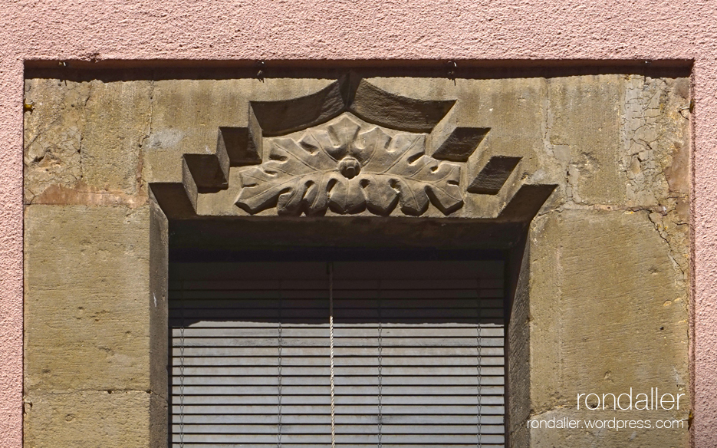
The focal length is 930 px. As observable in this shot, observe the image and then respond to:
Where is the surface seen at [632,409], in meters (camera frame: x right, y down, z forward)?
(1.14, 0.77, 3.85)

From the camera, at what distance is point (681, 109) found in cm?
406

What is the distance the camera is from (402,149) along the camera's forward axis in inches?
164

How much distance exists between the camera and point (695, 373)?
384cm

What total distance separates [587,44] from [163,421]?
2469mm

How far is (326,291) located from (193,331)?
651 mm

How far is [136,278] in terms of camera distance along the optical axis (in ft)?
12.9

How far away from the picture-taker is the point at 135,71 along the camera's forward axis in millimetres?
4109

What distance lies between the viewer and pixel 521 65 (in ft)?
13.4

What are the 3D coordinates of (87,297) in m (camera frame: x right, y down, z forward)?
(-1.15, 0.31, 3.93)

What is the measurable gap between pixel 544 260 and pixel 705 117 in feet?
3.04

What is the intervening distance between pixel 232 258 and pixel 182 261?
0.24m

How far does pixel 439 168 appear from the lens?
4.15 meters

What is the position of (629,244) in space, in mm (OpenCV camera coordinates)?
(1159, 87, 3961)

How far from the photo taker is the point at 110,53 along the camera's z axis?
4.05 metres

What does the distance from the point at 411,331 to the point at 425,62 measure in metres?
1.26

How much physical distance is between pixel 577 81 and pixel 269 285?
170 cm

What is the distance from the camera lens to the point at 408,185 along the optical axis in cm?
412
